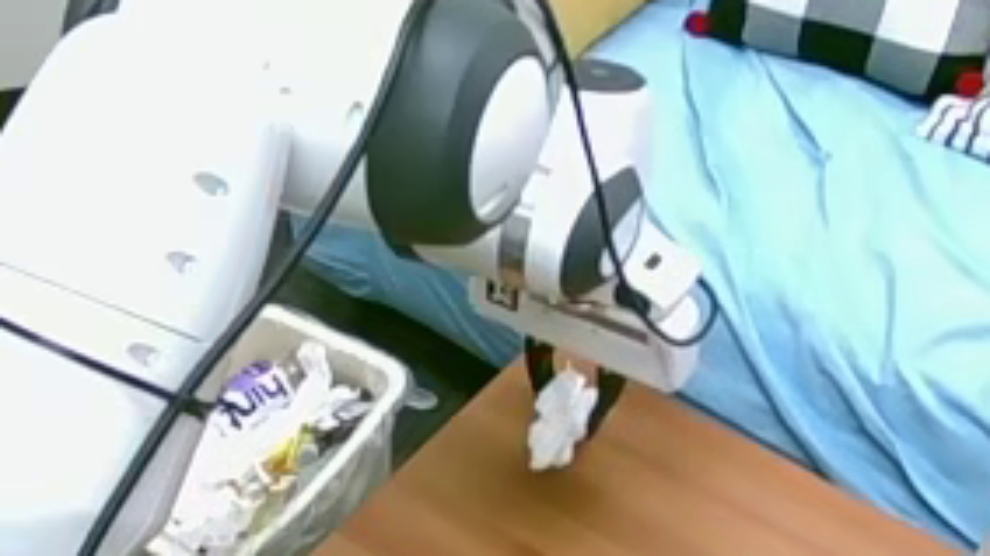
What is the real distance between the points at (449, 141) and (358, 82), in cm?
4.3
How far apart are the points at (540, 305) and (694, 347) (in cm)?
12.9
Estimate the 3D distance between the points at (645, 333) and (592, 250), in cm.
16.9
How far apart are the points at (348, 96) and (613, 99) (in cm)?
44.7
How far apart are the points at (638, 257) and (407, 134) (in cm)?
54.3
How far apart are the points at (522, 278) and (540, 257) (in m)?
0.026
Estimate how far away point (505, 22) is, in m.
0.537
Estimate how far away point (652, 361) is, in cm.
107.3
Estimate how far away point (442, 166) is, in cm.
52.2
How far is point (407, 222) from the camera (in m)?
0.544
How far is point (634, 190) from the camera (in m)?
0.938
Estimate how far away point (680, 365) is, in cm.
106.2
